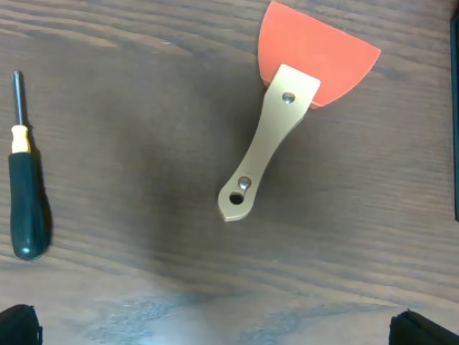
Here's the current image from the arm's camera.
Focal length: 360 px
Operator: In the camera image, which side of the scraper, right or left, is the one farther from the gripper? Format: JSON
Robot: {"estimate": "right"}
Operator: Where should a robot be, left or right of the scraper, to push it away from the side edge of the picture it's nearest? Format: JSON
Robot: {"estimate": "right"}
